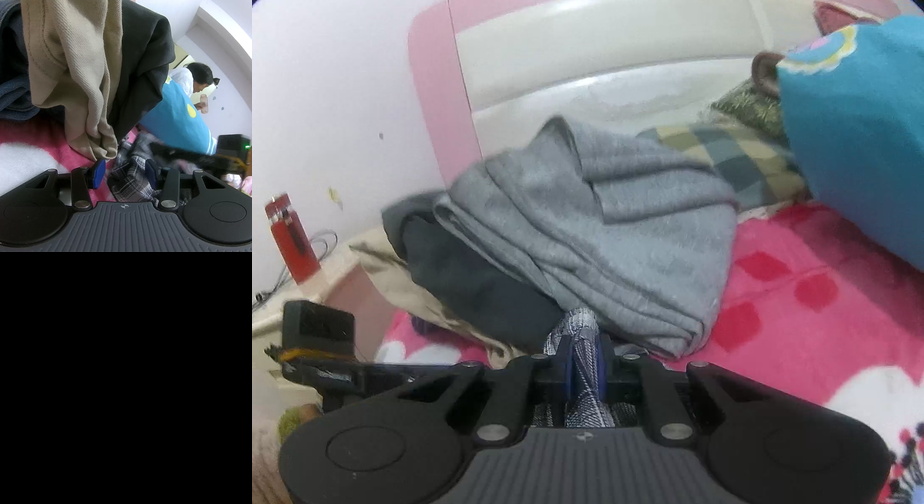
Between point x=243, y=112 and point x=230, y=171, the one that comes first in depth is point x=230, y=171.
The vector from the dark blurred bar at x=193, y=155 to the beige garment at x=78, y=76 has a length of 22.4 cm.
The dark blurred bar at x=193, y=155 has a depth from the camera of 22.6 cm.
